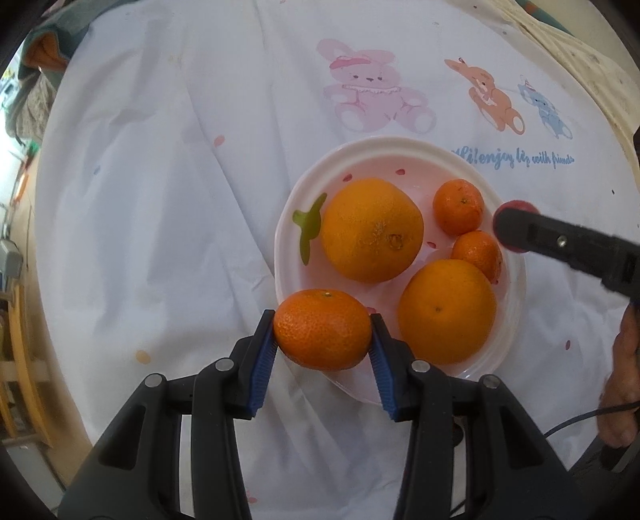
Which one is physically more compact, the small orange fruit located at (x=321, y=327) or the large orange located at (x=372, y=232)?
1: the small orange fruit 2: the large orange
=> 1
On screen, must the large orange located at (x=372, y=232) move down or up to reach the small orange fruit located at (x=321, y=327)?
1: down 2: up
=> 1
